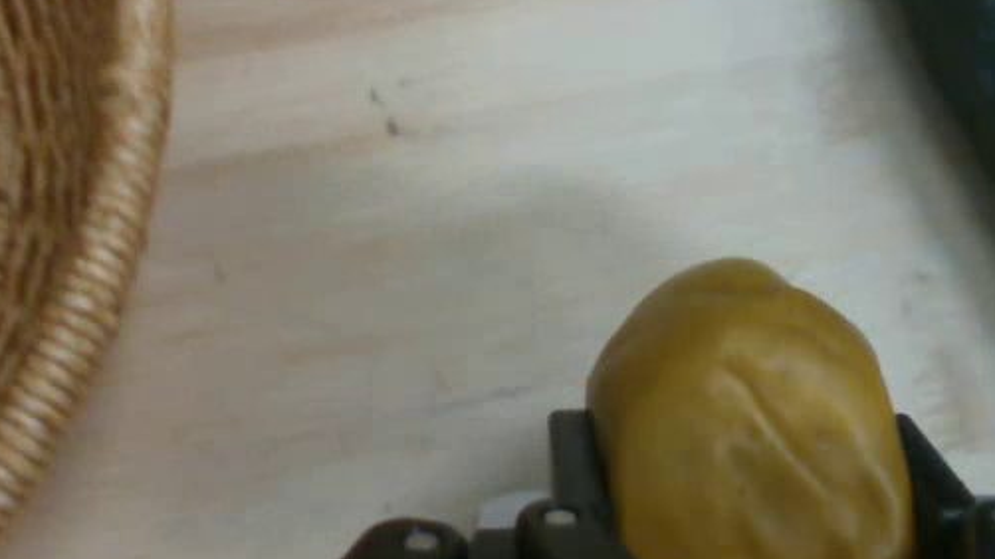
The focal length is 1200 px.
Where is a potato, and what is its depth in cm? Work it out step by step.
Position in the image: (760, 447)
Endpoints: (615, 506), (898, 437)
Span in pixels = sqrt((898 - 615)^2 + (506 - 437)^2) = 291 px
True span: about 3.9 cm
Depth = focal length * true span / span in pixels = 1200 * 3.9 / 291 = 16.1 cm
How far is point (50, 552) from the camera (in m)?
0.246
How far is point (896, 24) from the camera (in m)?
0.279
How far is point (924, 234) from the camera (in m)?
0.269
